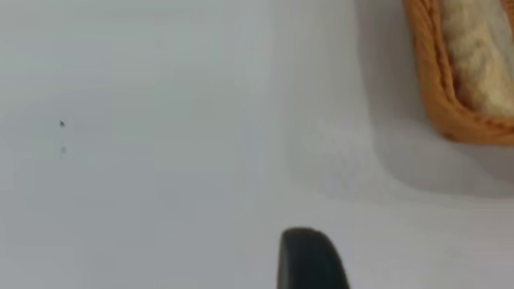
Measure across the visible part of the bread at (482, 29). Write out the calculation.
True span ~ 4.5 cm
Edge pixels: (444, 42), (509, 21)
Apparent span = sqrt((509 - 444)**2 + (42 - 21)**2) = 68 px
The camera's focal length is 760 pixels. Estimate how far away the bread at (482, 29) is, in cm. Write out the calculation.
Distance = focal length * true span / apparent span = 760 * 4.5 / 68 = 50.3 cm
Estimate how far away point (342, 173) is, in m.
0.522
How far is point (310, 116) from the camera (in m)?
0.541
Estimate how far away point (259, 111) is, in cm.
54.4
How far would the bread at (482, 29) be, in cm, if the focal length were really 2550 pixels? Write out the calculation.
Distance = focal length * true span / apparent span = 2550 * 4.5 / 68 = 168.8 cm
